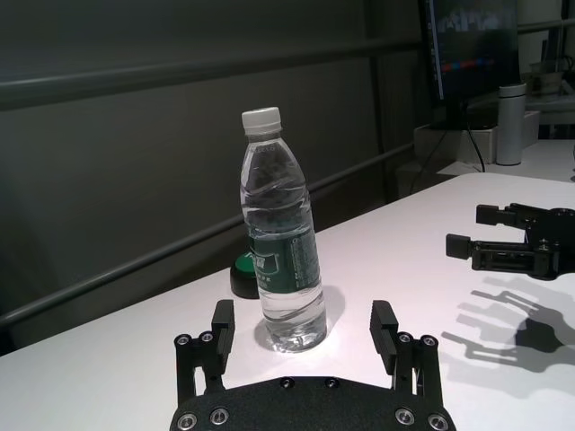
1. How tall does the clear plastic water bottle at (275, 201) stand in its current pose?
It stands 0.218 m high.
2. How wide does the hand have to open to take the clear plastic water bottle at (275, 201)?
It measures about 0.056 m.
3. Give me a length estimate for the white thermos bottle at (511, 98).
It's about 0.224 m long.
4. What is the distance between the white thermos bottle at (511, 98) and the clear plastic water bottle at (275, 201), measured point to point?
Just about 0.953 m.
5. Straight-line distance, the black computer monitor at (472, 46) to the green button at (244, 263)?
1.005 m or so.
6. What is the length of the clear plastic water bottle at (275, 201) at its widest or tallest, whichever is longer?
Around 0.224 m, longest side.
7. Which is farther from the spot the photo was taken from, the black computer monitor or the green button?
I'd go with the black computer monitor.
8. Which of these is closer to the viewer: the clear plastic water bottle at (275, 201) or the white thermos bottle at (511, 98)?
The clear plastic water bottle.
